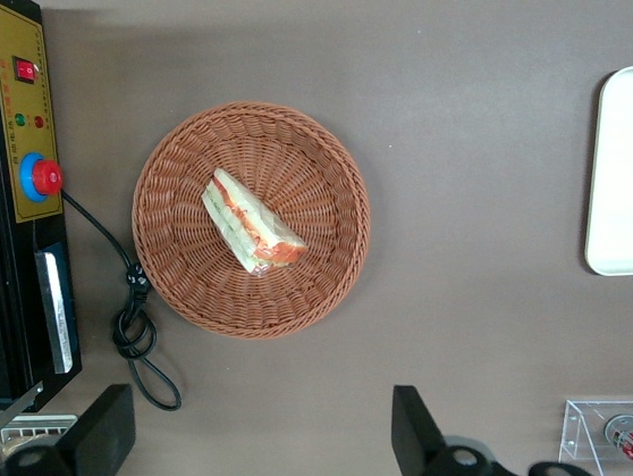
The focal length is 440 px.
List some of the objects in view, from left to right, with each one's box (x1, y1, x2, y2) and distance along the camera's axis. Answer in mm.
brown wicker basket: [133, 102, 370, 339]; 561 mm
wrapped sandwich: [202, 168, 307, 275]; 470 mm

